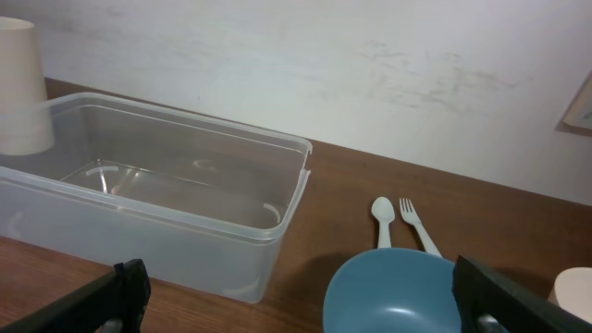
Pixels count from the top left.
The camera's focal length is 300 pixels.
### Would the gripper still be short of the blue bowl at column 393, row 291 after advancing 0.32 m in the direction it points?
no

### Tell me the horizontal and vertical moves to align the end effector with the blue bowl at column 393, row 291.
Relative to where the gripper currently aims, the blue bowl at column 393, row 291 lies 0.094 m to the right and 0.155 m down.

